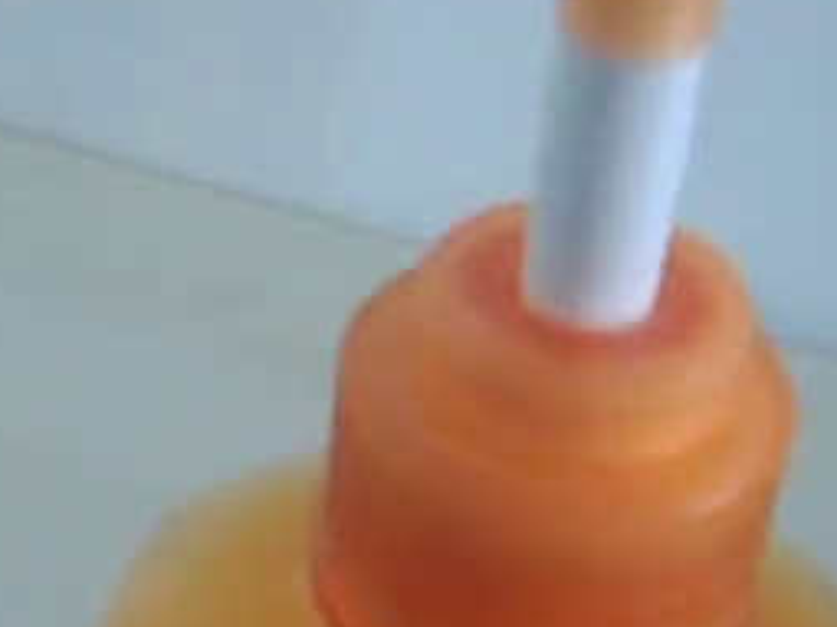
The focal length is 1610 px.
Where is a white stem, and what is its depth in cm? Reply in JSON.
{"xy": [622, 116], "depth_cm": 53.4}
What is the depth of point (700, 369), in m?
0.543
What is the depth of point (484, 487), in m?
0.432
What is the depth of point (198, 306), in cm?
56.4
